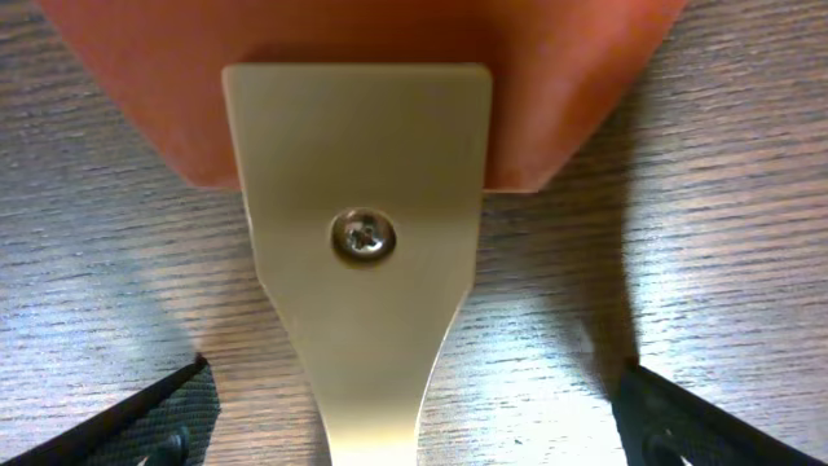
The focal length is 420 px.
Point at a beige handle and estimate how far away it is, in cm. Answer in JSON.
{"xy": [360, 135], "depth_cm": 5.6}
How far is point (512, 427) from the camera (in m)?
0.103
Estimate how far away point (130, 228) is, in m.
0.081
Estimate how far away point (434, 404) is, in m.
0.100
